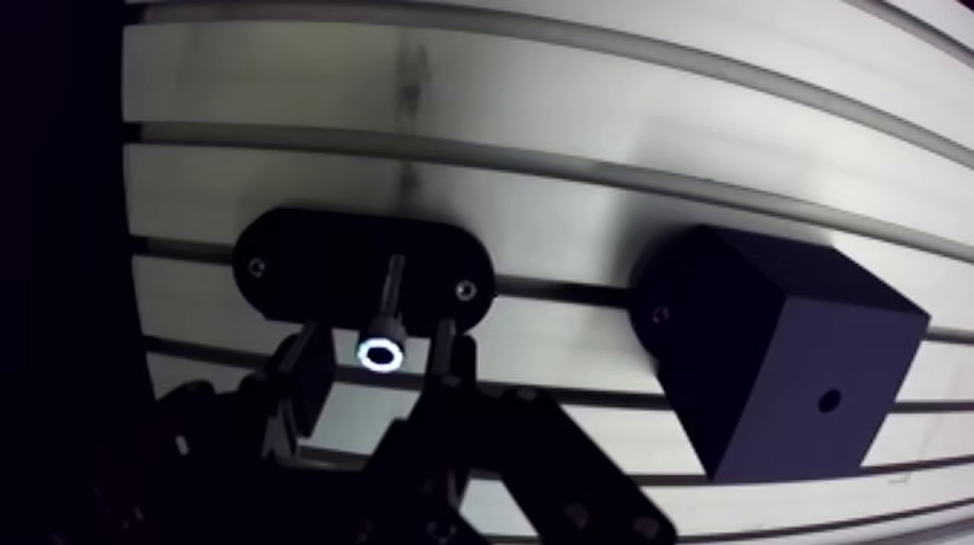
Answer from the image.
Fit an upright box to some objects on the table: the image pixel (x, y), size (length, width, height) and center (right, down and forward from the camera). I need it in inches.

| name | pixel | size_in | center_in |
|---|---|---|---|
| black block | [779, 358] | [3.8, 3.0, 2.8] | [4.3, 1.1, 7.7] |

